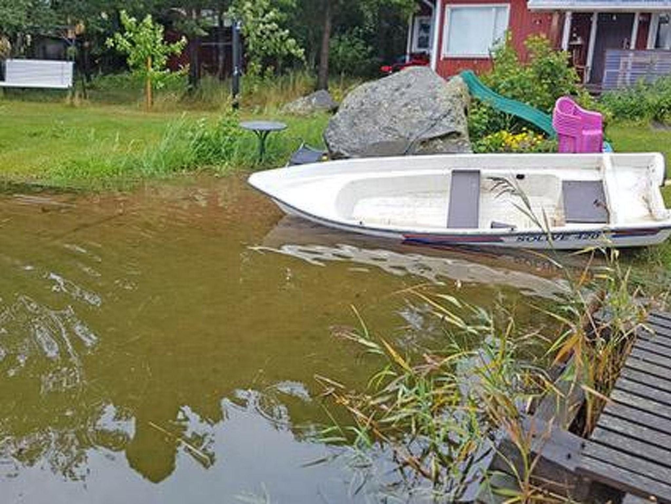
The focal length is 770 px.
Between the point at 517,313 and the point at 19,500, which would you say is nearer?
the point at 19,500

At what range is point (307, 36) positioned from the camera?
18.1 m

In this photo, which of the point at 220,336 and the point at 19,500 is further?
the point at 220,336

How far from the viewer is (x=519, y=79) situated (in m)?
11.1

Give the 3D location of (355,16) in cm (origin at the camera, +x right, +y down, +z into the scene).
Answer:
(50, -599, 1952)

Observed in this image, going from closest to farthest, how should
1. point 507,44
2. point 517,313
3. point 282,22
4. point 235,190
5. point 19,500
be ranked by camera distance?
point 19,500, point 517,313, point 235,190, point 507,44, point 282,22

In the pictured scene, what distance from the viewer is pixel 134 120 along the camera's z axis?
40.1 feet

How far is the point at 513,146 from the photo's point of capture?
30.2 ft

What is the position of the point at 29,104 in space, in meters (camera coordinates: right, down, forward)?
(-5.49, -2.65, 13.79)

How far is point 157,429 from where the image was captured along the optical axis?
3.67m

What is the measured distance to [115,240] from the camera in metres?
6.61

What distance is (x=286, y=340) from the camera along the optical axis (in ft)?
15.4

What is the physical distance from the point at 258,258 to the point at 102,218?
1.87m

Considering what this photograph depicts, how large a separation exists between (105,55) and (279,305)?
49.4 ft

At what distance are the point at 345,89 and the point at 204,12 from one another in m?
3.53

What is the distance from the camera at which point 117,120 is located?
11977mm

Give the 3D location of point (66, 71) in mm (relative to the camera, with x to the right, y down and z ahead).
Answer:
(-5174, -3465, 14758)

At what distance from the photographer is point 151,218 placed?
24.3ft

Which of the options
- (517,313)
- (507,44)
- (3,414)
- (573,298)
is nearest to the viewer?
(3,414)

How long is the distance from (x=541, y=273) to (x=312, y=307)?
6.92ft

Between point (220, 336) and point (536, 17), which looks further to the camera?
point (536, 17)

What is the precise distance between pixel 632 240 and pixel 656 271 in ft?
1.05

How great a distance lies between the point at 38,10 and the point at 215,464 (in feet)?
42.8
